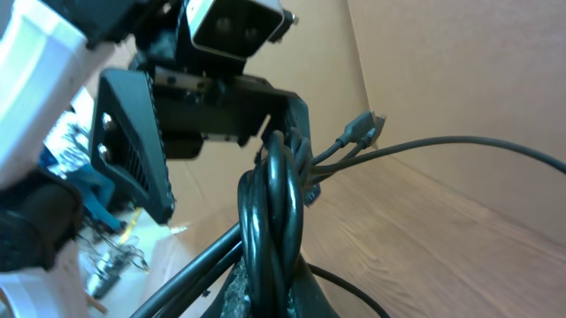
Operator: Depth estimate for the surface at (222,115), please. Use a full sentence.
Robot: From where the picture was taken, the surface at (222,115) is about 210 mm away.
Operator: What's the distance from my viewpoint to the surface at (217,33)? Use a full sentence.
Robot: The depth at the surface at (217,33) is 162 mm.
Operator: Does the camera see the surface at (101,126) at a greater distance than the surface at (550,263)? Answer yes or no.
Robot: No
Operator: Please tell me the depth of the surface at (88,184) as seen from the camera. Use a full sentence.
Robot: The range from the camera to the surface at (88,184) is 3029 mm.
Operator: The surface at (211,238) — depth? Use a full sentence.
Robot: The surface at (211,238) is at a depth of 856 mm.
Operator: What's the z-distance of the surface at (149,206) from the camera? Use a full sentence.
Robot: Relative to the camera, the surface at (149,206) sits at a depth of 143 mm.
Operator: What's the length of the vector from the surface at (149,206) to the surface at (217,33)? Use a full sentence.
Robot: A straight line from the surface at (149,206) to the surface at (217,33) would be 102 mm long.
